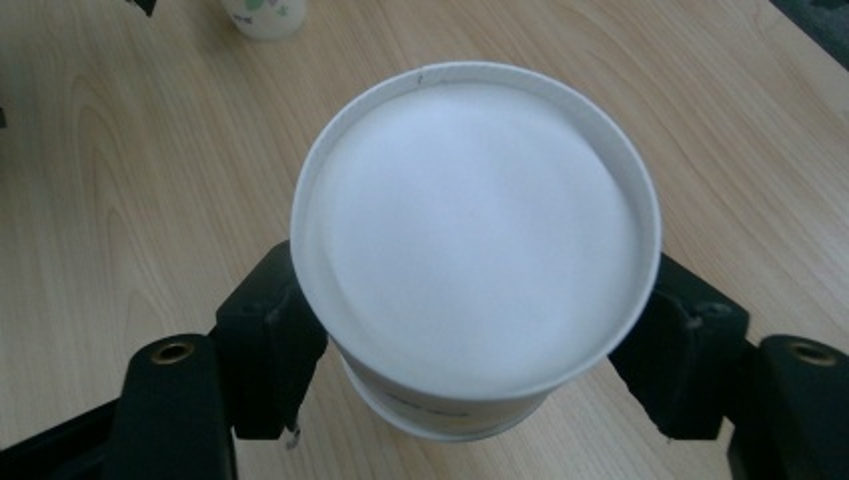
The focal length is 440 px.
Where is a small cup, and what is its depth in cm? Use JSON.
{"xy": [261, 25], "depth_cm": 30.0}
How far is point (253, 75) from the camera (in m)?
0.30
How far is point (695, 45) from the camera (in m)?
0.30
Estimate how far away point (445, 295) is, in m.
0.07
